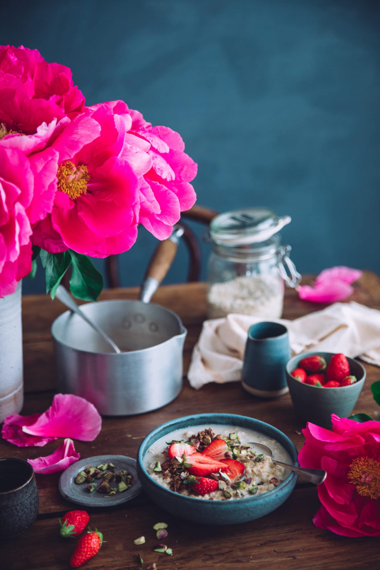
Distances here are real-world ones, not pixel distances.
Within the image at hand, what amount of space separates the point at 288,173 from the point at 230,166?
0.29m

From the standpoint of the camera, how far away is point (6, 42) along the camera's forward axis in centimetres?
210

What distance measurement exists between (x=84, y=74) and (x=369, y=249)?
5.45 ft

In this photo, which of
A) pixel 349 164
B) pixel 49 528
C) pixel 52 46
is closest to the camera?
pixel 49 528

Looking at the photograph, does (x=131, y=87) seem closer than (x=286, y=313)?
No

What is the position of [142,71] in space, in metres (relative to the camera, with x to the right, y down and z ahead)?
(-0.21, -0.92, 2.22)

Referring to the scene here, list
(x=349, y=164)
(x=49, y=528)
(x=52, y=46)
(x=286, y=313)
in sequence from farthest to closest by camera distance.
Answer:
(x=349, y=164), (x=52, y=46), (x=286, y=313), (x=49, y=528)

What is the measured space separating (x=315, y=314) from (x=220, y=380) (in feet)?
0.96

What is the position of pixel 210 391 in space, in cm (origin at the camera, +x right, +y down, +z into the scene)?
(4, 19, 93)

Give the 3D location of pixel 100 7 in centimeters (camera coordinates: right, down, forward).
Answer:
(-37, -113, 211)

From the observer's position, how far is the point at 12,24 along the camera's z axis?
6.78ft

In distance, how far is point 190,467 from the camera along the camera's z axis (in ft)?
2.04

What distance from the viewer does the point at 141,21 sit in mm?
2150

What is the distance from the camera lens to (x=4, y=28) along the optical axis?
206 cm

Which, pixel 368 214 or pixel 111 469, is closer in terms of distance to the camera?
pixel 111 469

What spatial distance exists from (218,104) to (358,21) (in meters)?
0.73

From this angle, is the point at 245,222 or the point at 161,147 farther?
the point at 245,222

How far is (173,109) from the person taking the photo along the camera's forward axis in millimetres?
2301

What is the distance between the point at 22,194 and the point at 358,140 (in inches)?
92.0

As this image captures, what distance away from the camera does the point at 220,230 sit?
1115 mm

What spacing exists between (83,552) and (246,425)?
27 cm

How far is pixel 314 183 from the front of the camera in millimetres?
2541

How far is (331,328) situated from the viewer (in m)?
1.06
